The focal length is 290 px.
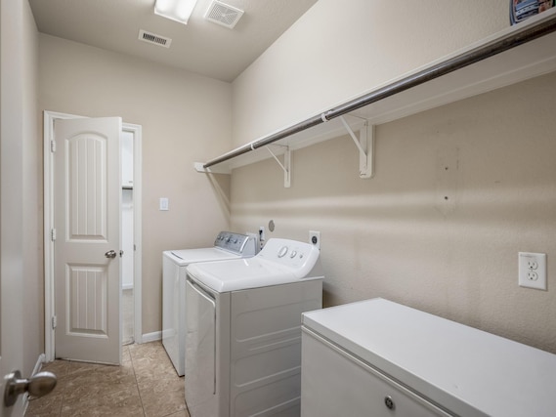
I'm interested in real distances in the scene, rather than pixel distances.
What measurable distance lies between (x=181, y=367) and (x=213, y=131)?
7.40 ft

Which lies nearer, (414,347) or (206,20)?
(414,347)

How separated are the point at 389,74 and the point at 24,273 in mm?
2517

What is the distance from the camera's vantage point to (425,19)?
1.28 m

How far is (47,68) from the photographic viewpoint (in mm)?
2492

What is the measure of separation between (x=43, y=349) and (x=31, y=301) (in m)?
0.58

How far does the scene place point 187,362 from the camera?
182 centimetres

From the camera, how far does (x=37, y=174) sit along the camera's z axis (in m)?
2.39

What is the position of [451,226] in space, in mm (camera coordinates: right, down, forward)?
(730, 74, 1181)

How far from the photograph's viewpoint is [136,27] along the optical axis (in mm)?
2349

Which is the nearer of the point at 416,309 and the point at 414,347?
the point at 414,347

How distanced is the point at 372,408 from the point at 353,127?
4.34ft

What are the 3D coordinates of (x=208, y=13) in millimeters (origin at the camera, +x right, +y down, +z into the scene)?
(-494, -1408, 2118)

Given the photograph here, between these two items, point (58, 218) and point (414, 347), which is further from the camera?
point (58, 218)

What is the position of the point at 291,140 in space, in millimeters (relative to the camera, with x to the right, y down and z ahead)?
(100, -475, 2015)

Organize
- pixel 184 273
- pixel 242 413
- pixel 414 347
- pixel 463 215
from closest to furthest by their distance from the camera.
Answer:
pixel 414 347 < pixel 463 215 < pixel 242 413 < pixel 184 273

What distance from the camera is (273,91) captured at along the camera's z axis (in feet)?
8.20

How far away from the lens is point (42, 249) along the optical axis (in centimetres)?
245

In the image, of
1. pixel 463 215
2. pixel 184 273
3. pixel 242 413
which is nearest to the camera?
pixel 463 215

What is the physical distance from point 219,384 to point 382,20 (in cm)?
201

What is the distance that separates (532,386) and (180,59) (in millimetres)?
3215

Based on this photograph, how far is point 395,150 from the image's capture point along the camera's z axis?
1439mm

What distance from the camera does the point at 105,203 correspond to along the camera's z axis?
8.14 ft
